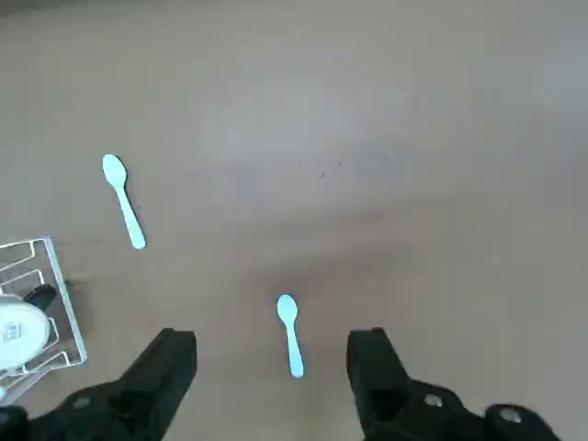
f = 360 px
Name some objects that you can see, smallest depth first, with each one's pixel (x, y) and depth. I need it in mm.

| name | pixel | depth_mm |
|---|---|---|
| white cup | [25, 329] | 477 |
| light blue spoon | [115, 173] | 567 |
| white wire dish rack | [25, 265] | 594 |
| light blue spoon | [287, 306] | 609 |

